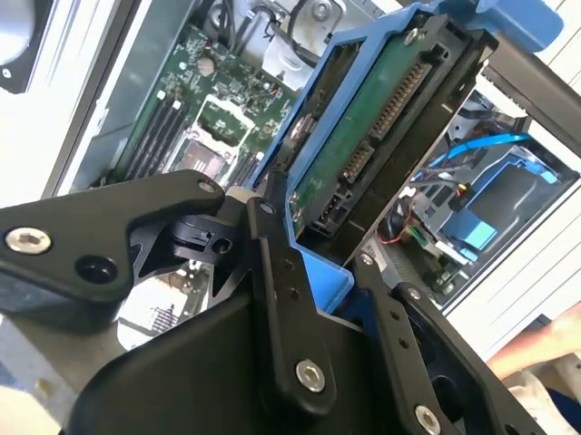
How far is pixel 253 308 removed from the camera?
83 millimetres

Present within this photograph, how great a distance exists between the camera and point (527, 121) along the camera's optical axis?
28.6 cm

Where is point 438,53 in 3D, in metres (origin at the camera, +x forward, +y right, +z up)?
(0.111, 0.046, 0.051)

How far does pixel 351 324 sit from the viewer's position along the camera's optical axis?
0.096m

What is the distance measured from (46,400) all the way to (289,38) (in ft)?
1.133

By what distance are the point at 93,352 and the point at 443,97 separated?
4.53 inches

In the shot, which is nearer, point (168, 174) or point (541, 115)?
point (168, 174)

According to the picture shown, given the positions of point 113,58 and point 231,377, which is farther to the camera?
point 113,58

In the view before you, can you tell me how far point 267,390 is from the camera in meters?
0.063

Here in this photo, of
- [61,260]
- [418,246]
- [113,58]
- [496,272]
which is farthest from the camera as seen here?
[496,272]

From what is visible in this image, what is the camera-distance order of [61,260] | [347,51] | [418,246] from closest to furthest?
[61,260] < [347,51] < [418,246]

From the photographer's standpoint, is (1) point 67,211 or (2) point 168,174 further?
(2) point 168,174

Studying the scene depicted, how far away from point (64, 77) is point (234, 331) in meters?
0.312

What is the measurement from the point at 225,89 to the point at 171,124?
0.277 feet

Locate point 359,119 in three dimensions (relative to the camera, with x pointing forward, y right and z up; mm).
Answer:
(131, 26, 35)

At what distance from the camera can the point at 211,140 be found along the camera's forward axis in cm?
46.3

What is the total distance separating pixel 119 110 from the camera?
36.6 centimetres

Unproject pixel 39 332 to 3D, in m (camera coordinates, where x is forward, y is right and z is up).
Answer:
(0.062, -0.043, -0.020)

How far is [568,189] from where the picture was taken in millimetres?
335

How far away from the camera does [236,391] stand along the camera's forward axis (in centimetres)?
6.4

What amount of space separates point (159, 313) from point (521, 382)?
88.3 centimetres

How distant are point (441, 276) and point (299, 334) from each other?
0.389 metres

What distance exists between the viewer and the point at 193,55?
428mm
